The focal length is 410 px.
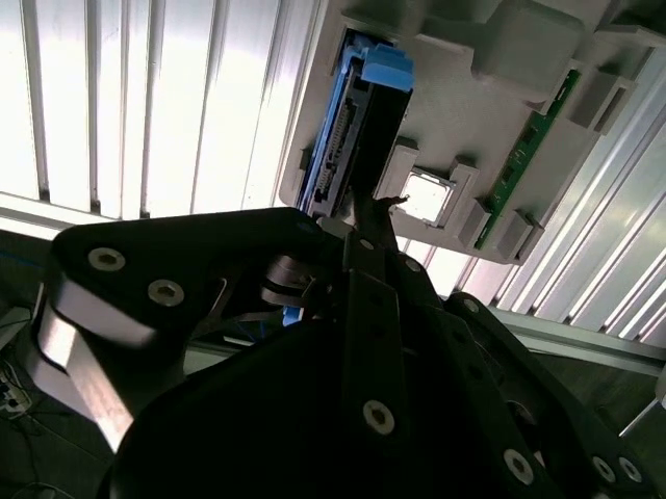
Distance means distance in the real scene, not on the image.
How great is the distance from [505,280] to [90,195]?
36.1cm

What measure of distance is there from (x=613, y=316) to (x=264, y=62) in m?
0.384

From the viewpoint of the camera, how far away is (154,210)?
1.108 ft

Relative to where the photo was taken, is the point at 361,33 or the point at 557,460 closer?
the point at 557,460

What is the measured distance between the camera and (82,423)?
5.767ft

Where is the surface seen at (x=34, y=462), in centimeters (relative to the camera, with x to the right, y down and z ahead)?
(-139.0, 100.8, 191.0)

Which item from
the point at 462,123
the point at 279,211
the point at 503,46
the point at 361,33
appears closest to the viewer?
the point at 279,211

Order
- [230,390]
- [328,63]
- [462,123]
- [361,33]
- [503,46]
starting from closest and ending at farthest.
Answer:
[230,390], [503,46], [361,33], [328,63], [462,123]

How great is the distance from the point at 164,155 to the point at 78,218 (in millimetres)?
100

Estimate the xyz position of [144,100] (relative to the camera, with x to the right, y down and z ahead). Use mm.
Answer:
(-134, -105, 292)

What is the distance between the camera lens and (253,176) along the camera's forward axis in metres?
0.321

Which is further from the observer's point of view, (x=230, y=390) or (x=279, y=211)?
(x=279, y=211)

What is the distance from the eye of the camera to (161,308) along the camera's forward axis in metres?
0.071

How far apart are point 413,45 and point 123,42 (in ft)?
0.634

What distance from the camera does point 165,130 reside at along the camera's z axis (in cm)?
30.3

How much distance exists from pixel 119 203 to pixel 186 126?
0.092m

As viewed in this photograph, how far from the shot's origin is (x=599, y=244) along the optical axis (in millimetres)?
348

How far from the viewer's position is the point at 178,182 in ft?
1.064

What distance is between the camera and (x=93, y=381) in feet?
0.233

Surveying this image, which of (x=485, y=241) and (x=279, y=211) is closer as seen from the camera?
(x=279, y=211)

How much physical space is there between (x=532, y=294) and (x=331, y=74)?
264 millimetres

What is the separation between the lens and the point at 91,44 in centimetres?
27.3

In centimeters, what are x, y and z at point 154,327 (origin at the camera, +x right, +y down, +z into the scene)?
(-2.9, 1.3, 6.7)
